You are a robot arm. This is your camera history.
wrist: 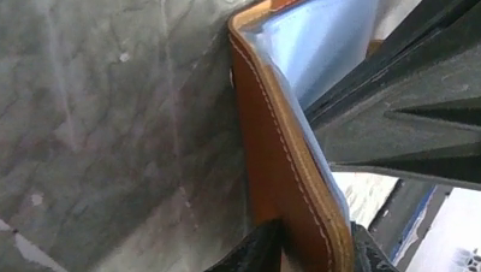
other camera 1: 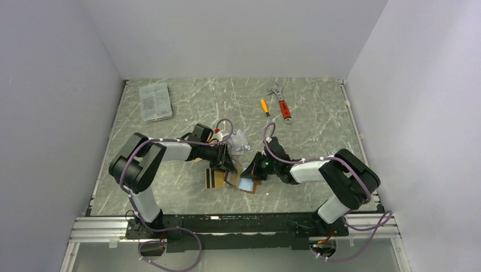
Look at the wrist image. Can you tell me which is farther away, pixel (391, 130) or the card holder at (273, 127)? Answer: pixel (391, 130)
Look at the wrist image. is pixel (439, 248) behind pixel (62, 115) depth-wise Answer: yep
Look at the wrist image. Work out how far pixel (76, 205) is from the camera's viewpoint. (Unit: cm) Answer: 12.9cm
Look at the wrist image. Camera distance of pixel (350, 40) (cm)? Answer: 18.5cm
